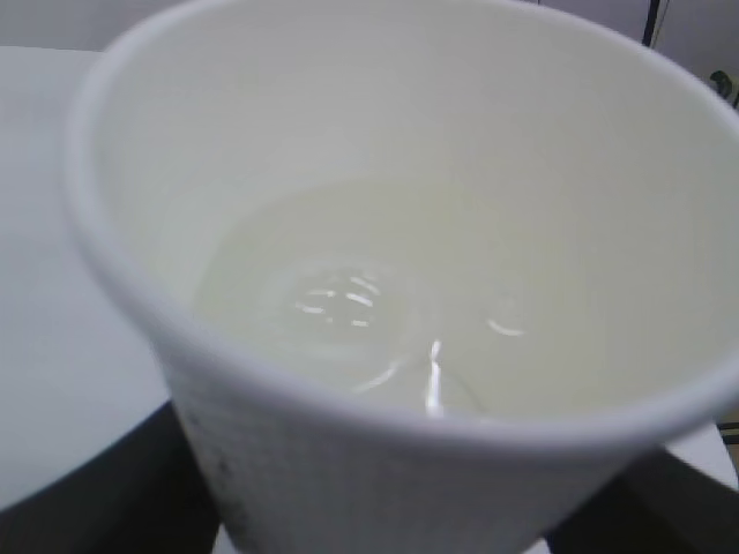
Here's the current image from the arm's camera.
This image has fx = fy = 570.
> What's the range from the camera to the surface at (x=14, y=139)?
40.5 cm
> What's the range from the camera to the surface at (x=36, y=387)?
24.0 cm
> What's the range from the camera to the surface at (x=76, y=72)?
50.4 cm
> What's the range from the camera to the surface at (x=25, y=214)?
33.6 cm
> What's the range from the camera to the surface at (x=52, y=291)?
28.6 cm
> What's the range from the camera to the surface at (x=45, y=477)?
20.9 cm
